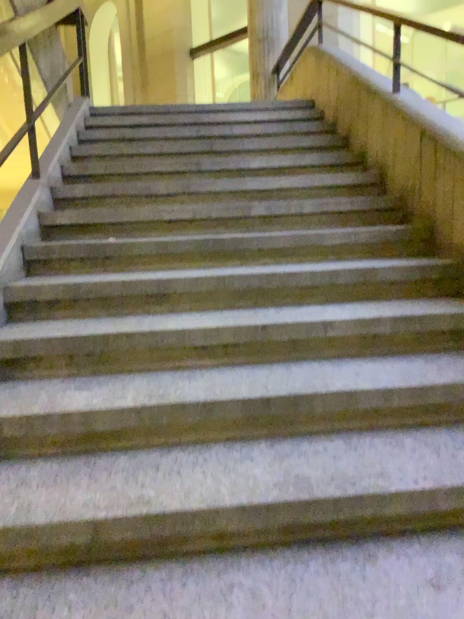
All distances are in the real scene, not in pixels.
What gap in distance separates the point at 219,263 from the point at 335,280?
1.88 feet

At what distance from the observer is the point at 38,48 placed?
12.1ft

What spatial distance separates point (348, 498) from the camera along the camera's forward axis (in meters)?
1.29

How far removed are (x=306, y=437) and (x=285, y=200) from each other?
5.37 ft

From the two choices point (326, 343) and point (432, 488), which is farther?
point (326, 343)

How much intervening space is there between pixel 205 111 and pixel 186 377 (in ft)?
10.8

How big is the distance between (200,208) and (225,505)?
1816 millimetres

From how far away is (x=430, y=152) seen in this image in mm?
2500

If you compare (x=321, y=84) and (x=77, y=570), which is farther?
(x=321, y=84)

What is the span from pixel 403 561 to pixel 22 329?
4.74ft

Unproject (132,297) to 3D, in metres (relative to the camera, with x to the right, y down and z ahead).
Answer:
(-0.42, -0.02, 2.19)

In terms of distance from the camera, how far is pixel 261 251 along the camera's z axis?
8.21 feet

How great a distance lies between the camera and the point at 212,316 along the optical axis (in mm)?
1980

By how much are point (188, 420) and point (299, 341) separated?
56 cm

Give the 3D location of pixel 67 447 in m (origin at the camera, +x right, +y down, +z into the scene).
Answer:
(-0.50, 0.44, 1.56)

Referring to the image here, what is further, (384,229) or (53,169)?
(53,169)

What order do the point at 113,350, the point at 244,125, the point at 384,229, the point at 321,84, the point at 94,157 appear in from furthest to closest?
1. the point at 321,84
2. the point at 244,125
3. the point at 94,157
4. the point at 384,229
5. the point at 113,350

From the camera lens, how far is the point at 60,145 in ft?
10.2

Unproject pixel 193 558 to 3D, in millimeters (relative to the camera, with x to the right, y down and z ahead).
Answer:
(-93, 634, 1271)

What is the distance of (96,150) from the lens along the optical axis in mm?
3506

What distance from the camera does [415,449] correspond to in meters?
1.44

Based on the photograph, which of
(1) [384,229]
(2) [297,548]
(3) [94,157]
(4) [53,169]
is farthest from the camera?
(3) [94,157]

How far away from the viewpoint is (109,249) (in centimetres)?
248
